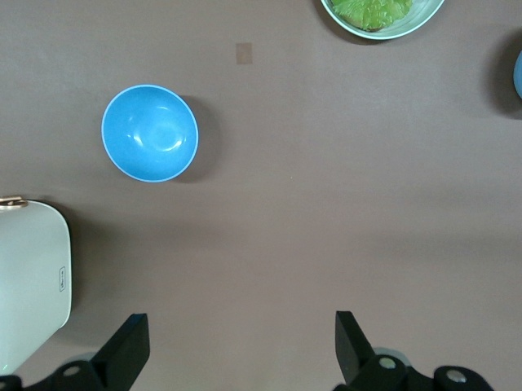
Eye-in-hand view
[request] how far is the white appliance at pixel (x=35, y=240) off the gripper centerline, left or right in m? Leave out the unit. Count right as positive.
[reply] -0.311
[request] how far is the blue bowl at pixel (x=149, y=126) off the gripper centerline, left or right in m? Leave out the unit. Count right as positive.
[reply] -0.164
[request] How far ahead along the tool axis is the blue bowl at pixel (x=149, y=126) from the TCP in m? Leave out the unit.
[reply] 0.331
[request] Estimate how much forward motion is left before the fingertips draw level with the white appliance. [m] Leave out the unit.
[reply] 0.275
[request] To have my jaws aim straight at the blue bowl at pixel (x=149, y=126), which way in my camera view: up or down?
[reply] up
